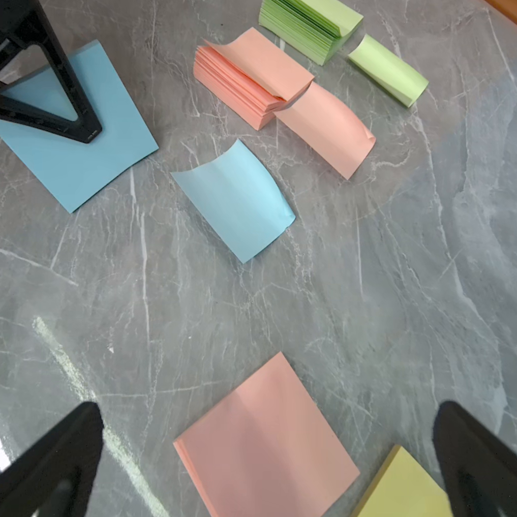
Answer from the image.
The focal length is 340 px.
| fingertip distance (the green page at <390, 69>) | 12 in |
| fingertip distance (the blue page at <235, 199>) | 7 in |
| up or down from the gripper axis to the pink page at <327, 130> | up |
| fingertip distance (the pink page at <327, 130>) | 10 in |
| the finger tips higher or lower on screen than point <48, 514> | higher |
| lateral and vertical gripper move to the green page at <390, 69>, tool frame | 4 in right; 3 in up |
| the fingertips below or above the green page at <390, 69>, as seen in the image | below |
